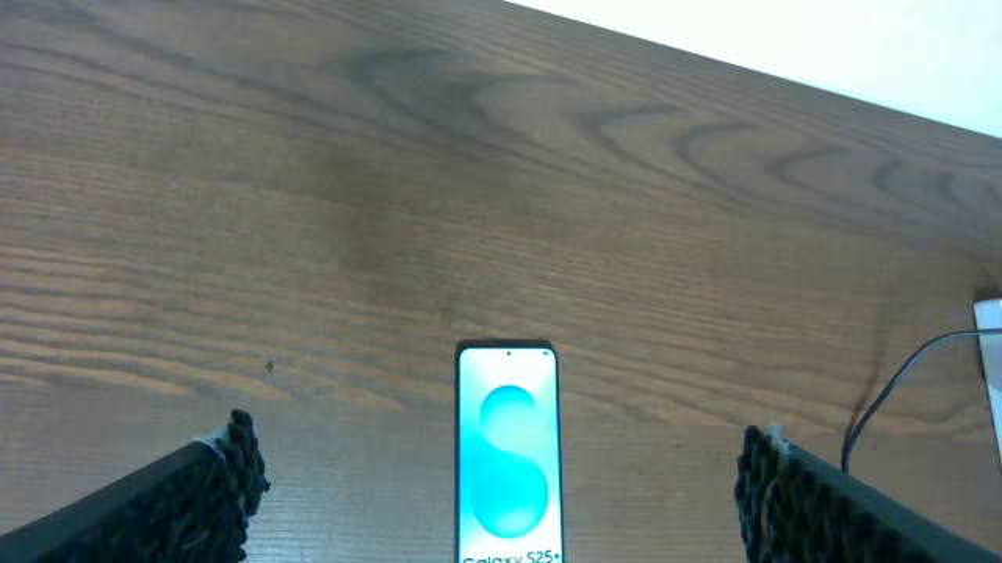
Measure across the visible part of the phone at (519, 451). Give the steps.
True size ≈ 7.2 cm
Edge pixels: (457, 451), (559, 451)
Size in pixels = 559 - 457 = 102 px
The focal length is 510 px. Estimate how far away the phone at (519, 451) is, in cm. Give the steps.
Depth = focal length * true size / size in pixels = 510 * 7.2 / 102 = 36.0 cm
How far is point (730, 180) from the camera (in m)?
0.47
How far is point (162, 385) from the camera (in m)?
0.31
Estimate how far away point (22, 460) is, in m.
0.28
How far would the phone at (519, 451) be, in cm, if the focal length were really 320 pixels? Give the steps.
Depth = focal length * true size / size in pixels = 320 * 7.2 / 102 = 22.6 cm
